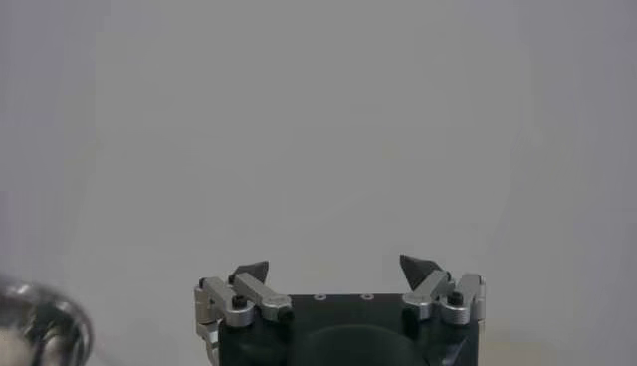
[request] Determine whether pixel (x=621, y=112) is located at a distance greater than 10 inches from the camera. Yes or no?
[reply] Yes
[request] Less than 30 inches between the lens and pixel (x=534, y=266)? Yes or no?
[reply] Yes
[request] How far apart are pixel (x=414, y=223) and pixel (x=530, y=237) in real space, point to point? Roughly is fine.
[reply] 6 inches
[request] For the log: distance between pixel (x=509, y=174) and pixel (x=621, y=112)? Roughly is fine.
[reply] 6 inches
